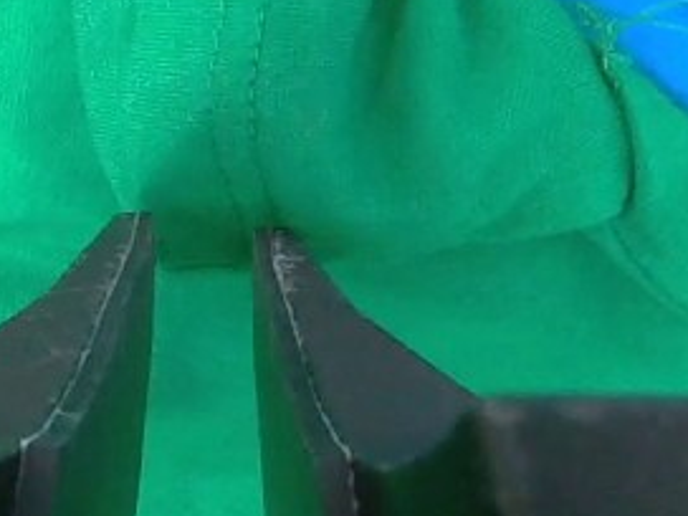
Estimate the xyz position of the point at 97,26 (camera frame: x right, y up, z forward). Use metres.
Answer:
(-0.035, 0.033, 0.136)

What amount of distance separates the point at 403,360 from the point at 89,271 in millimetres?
41

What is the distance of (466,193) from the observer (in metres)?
0.136

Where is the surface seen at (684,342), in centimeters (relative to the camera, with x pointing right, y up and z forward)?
(5.5, -1.3, 17.3)

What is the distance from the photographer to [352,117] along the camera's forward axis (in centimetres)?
13.4

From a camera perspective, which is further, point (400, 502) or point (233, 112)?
point (233, 112)

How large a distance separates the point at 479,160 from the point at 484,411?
101 mm

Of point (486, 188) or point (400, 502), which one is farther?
point (486, 188)

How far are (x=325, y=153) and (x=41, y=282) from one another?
57mm

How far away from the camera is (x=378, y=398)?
0.275 feet

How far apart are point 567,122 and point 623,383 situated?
5.8 centimetres

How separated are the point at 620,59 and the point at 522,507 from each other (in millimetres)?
121

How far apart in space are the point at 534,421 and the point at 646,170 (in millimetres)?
114

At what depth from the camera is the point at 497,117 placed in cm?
13.6

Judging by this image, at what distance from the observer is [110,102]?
13.8cm

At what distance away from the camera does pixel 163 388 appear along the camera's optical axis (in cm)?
19.6

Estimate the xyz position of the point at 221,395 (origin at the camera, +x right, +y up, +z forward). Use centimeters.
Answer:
(-2.4, -2.6, 19.6)

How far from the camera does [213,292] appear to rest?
0.641ft

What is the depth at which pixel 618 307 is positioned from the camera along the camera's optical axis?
0.172 metres

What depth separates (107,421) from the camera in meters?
0.089
